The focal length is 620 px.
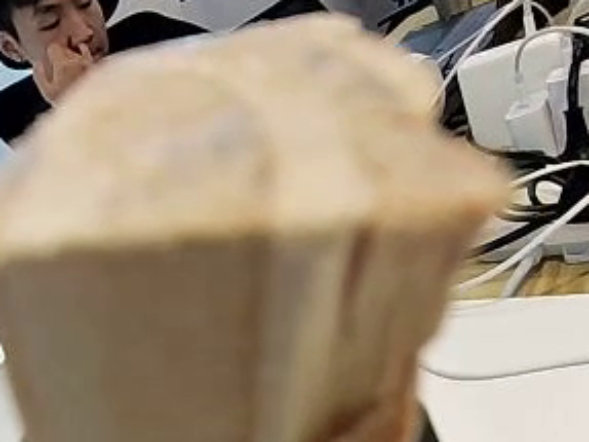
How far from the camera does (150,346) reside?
0.155ft

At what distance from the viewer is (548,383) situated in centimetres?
33.2

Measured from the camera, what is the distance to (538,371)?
1.131 feet

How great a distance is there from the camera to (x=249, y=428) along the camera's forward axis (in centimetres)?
5.0

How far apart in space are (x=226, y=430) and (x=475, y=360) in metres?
0.34

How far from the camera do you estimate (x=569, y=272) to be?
42.6cm

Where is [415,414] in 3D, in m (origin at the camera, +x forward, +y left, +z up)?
(0.057, -0.011, -0.018)

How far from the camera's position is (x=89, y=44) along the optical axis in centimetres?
109.6

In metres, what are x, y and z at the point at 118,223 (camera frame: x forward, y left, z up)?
(0.046, 0.013, 0.000)

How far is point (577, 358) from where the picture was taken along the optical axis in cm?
34.1

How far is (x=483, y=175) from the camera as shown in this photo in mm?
55

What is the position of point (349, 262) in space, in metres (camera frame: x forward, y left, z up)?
(0.049, -0.004, -0.003)

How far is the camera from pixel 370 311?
5.1 centimetres
